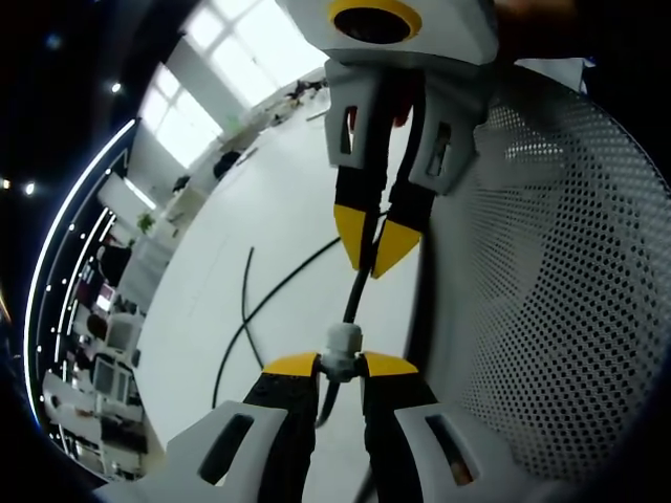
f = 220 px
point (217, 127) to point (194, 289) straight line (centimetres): 295.8
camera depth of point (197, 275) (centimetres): 61.4
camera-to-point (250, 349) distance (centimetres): 33.7
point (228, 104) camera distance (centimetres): 209.8
